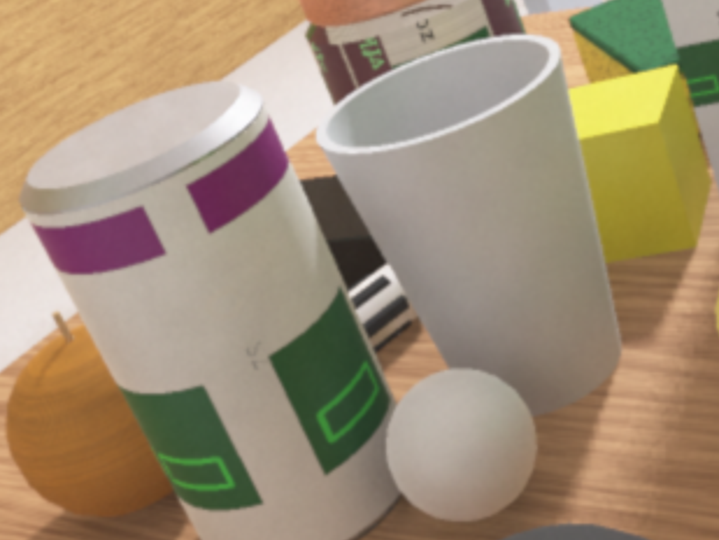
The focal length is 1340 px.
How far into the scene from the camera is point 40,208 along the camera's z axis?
333mm

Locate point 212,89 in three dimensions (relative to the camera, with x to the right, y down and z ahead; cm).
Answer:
(-3.9, -4.8, 35.9)

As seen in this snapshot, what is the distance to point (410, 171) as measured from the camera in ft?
1.148

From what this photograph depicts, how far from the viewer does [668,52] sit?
51.4 cm

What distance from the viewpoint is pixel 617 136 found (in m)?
0.430

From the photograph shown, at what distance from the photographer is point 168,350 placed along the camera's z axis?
34.0 centimetres

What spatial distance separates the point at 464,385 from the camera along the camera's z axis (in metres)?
0.346

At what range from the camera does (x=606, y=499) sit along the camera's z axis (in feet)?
1.133

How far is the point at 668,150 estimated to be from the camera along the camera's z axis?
1.410ft
